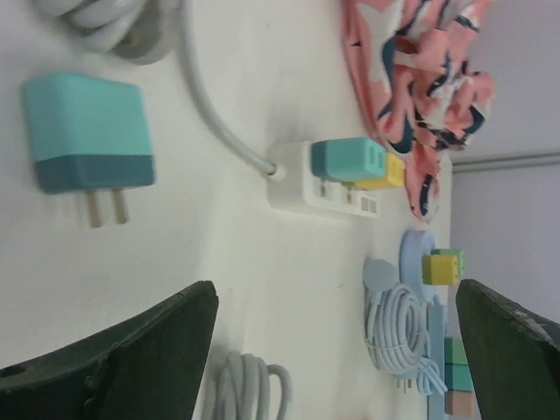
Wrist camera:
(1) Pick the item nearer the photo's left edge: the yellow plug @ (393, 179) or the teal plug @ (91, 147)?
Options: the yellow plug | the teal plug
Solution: the teal plug
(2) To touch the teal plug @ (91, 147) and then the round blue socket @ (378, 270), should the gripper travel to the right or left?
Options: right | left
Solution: right
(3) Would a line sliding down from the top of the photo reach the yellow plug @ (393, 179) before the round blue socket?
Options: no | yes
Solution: yes
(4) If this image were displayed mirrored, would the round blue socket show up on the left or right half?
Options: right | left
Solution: left
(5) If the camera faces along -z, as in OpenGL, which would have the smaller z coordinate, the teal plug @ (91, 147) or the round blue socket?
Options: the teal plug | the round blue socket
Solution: the round blue socket
